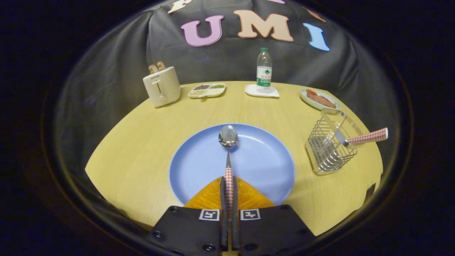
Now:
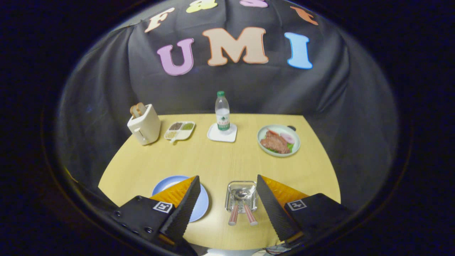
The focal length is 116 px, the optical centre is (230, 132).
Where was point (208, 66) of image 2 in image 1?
[237, 38]
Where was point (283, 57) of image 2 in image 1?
[305, 39]
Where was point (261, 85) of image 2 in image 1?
[289, 58]
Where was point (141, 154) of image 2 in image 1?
[155, 116]
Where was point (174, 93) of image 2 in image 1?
[197, 63]
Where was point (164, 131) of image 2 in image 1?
[186, 92]
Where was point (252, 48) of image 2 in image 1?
[279, 29]
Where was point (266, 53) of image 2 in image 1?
[290, 34]
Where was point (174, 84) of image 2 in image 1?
[197, 54]
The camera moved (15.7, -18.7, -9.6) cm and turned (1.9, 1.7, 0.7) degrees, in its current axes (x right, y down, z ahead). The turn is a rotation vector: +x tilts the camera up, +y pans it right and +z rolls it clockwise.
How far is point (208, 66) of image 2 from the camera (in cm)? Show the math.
Same point in image 1: (237, 38)
Lens distortion: too large to triangulate
Depth by eye ≈ 58.5 cm
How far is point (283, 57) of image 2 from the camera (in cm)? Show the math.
Same point in image 1: (305, 39)
Lens distortion: too large to triangulate
Depth by eye ≈ 47.7 cm
